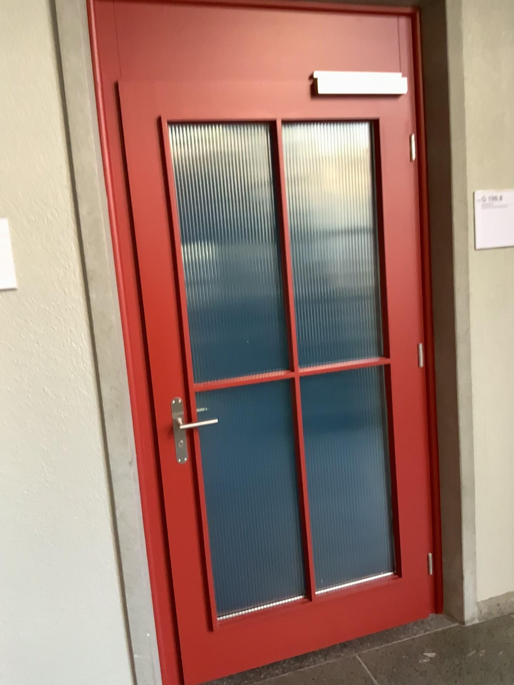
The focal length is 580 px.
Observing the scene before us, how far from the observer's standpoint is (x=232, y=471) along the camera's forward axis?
2070mm

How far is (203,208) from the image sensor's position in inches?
112

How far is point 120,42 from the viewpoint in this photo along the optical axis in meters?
1.80

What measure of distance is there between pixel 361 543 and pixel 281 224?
4.16 feet

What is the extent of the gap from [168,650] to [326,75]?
2.12 m

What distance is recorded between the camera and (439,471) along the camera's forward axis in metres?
2.31

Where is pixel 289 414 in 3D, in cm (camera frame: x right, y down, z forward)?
(11, 27, 212)

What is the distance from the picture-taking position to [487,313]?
223 cm

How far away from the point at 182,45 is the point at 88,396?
1.16m

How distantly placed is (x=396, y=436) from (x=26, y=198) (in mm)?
1555

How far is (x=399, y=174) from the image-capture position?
6.97 ft

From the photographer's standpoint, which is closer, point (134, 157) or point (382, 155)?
point (134, 157)

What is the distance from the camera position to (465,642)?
2.23 m

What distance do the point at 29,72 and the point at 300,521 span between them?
173cm

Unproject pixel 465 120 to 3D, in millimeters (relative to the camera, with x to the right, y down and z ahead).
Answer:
(758, -803, 2100)

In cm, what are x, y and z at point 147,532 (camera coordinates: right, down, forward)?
(-39, 67, 200)

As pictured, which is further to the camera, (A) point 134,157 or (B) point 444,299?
(B) point 444,299

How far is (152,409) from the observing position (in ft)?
6.41

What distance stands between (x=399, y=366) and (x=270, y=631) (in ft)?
3.66

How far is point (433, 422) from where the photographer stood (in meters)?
2.29

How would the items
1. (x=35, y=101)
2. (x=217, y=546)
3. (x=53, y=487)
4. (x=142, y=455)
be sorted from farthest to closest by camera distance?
(x=217, y=546), (x=142, y=455), (x=53, y=487), (x=35, y=101)

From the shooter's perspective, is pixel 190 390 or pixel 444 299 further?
pixel 444 299

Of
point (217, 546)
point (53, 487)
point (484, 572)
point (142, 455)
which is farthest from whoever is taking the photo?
point (484, 572)
